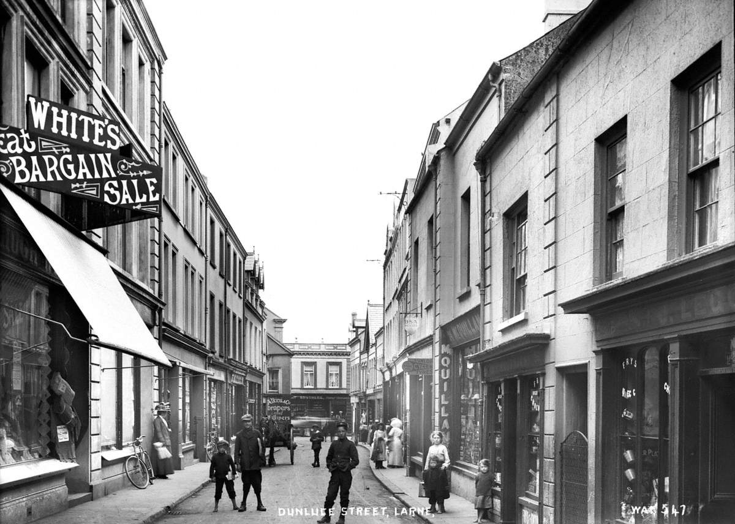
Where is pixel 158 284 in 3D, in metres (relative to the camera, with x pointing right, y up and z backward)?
(-5.53, -0.59, -25.14)

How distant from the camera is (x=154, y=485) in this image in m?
22.3

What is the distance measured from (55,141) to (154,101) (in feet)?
41.6

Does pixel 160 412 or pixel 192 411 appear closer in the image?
pixel 160 412

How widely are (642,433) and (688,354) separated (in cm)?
168

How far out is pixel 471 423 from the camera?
2003 centimetres

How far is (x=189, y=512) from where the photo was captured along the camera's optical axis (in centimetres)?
1708

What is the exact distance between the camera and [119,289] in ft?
54.1

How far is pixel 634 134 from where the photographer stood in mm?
9797

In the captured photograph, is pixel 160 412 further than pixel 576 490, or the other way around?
pixel 160 412

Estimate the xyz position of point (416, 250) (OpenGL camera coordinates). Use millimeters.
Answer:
(1521, 354, -29609)

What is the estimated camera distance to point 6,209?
40.6ft

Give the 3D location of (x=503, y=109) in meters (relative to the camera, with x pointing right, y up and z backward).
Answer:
(2.48, 2.78, -17.22)

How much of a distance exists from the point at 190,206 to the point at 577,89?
23012mm

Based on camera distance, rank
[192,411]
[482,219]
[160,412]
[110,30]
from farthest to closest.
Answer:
[192,411], [160,412], [110,30], [482,219]

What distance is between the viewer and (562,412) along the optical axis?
12.3 metres

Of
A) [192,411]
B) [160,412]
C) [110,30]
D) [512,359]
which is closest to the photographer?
[512,359]

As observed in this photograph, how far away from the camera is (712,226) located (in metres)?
8.26

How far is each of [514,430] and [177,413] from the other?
15.5 meters

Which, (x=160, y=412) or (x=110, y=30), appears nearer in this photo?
(x=110, y=30)

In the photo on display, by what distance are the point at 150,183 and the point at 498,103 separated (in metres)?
6.74

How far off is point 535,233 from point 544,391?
7.42 feet

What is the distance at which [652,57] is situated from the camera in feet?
30.7
